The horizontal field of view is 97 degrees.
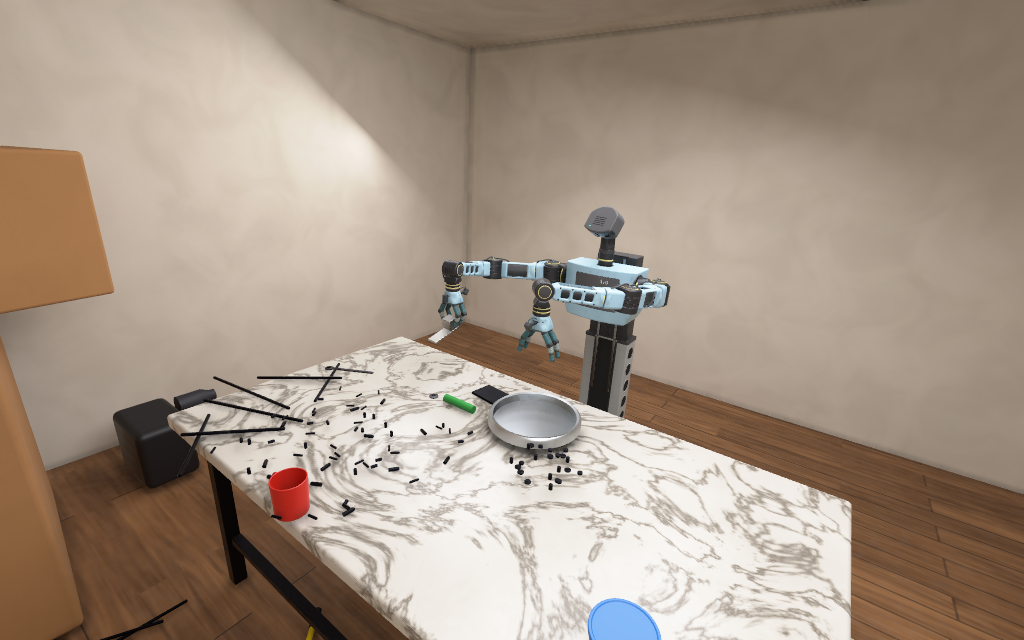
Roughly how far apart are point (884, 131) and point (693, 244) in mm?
1211

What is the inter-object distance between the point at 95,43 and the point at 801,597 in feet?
11.313

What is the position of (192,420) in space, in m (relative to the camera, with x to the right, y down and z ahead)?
(-1.085, 0.341, 1.541)

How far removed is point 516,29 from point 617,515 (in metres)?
3.498

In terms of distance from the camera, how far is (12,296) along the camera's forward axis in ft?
5.233

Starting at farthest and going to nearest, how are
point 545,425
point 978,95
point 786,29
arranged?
point 786,29 > point 978,95 > point 545,425

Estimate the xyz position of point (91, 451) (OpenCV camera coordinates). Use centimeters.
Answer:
(-232.0, 72.5, 250.3)

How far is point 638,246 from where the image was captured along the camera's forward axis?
3.596 metres

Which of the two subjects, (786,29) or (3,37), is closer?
(3,37)

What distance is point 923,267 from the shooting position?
8.647ft

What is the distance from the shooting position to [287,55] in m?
2.850

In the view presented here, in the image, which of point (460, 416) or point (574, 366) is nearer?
point (460, 416)

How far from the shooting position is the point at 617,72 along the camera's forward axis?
3380mm

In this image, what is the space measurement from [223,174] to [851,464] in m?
4.208

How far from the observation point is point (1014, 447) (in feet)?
8.491

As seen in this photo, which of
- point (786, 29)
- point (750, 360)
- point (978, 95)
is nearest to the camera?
point (978, 95)

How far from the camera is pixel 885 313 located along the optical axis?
2787 mm

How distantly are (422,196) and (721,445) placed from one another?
3.066 metres

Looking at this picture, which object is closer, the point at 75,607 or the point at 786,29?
the point at 75,607

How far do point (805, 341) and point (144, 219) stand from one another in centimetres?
408.4

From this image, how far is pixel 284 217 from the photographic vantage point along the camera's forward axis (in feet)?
10.070

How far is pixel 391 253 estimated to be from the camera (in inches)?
152.89

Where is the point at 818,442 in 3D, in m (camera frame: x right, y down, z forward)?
(2.038, 0.814, 3.017)
